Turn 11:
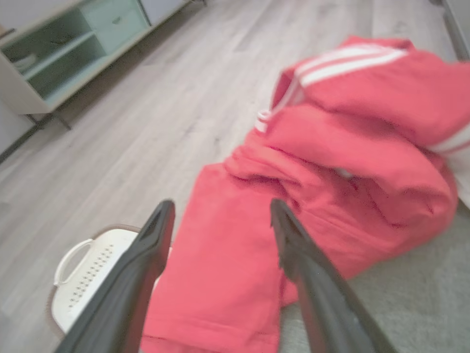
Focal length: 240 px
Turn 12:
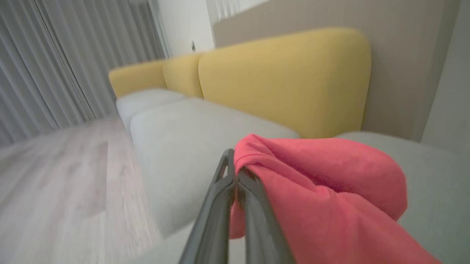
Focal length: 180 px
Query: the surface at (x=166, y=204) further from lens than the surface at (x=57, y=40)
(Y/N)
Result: N.
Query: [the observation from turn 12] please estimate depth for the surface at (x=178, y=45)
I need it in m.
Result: 2.434m.
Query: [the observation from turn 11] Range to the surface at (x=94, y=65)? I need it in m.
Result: 1.485m.
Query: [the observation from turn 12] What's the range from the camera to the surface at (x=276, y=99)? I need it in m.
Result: 0.800m.
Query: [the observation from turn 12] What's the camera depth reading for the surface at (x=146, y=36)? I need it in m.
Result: 2.933m.
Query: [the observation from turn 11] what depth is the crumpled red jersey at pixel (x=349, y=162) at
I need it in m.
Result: 0.151m.
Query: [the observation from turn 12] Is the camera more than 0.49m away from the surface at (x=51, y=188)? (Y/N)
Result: Y.
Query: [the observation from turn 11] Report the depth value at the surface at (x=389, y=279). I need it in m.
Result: 0.158m.
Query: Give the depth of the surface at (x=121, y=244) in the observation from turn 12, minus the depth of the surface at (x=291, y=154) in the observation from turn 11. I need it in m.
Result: 0.568m.
